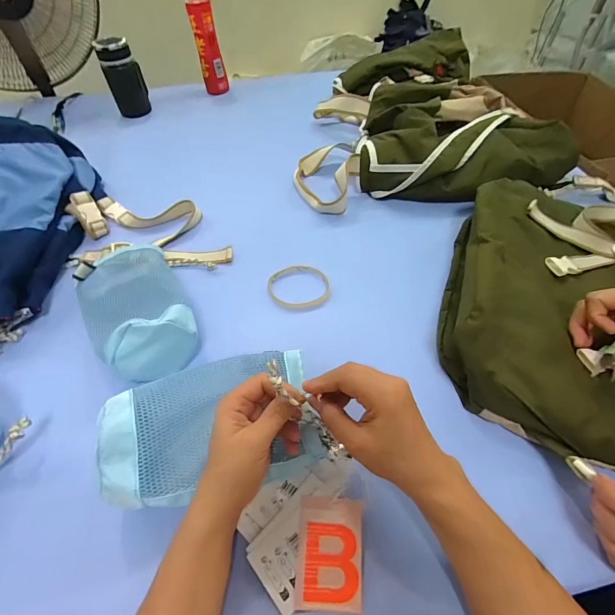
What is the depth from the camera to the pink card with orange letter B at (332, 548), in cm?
29.6
